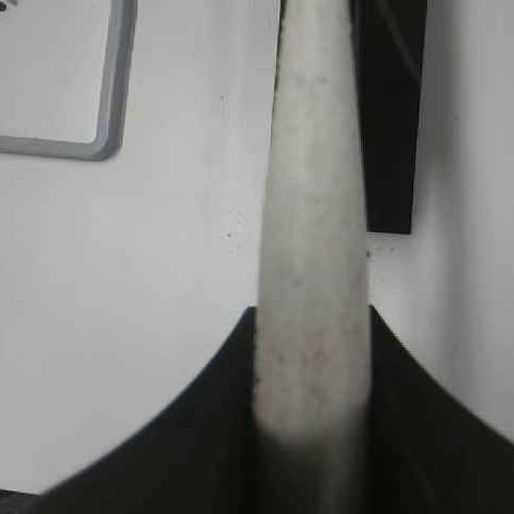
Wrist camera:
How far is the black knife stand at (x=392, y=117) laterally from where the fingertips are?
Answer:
The off-center distance of the black knife stand at (x=392, y=117) from the gripper centerline is 4.6 centimetres right.
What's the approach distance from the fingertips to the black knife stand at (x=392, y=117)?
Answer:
Along the tool axis, the black knife stand at (x=392, y=117) sits beyond the tool tip by 17.9 centimetres.
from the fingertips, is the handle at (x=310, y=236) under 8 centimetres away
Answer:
yep
